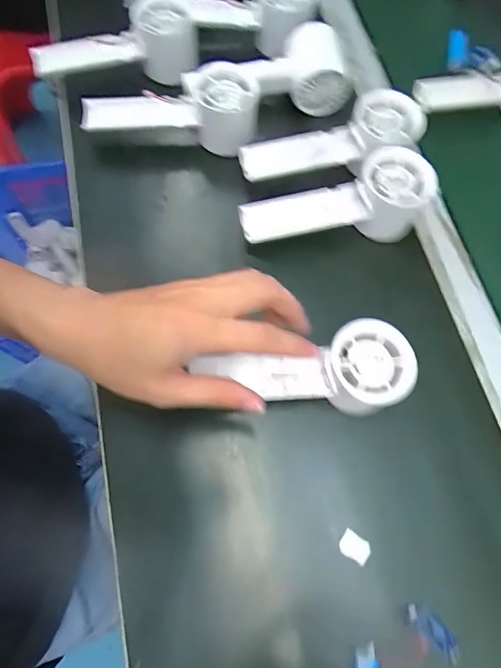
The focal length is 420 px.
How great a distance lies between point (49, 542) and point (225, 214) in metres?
0.371

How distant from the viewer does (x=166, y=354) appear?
0.244m

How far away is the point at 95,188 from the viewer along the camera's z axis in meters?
0.453

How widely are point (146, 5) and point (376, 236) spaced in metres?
0.323

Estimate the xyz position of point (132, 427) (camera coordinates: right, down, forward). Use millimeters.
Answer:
(-104, 82, 374)

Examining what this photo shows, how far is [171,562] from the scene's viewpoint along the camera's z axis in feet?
1.197

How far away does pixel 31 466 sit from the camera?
43.7 centimetres

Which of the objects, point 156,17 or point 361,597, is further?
point 156,17

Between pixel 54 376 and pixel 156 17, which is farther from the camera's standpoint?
pixel 54 376

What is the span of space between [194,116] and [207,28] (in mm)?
130

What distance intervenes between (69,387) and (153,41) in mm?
382

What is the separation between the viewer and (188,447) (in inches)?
14.81

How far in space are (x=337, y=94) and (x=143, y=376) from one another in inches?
13.47

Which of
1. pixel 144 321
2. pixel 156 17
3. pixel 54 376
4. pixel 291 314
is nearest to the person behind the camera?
pixel 144 321

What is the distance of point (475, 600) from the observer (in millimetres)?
318

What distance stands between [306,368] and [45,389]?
34.7cm

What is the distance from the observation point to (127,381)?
252 mm

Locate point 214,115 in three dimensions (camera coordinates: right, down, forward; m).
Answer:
(-0.031, -0.194, 0.375)

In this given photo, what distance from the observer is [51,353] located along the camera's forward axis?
26.1 centimetres

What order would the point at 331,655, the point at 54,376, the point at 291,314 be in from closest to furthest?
1. the point at 291,314
2. the point at 331,655
3. the point at 54,376

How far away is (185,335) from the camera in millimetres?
241

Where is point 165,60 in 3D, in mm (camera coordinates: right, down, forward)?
(-83, -267, 414)
